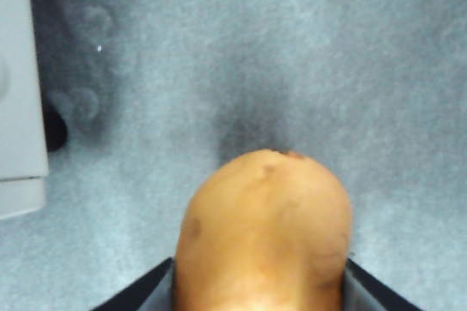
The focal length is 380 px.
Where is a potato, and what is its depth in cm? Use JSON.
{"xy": [267, 226], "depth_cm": 10.9}
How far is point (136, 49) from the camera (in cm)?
17.3
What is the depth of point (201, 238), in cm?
11.4
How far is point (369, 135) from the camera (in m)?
0.163
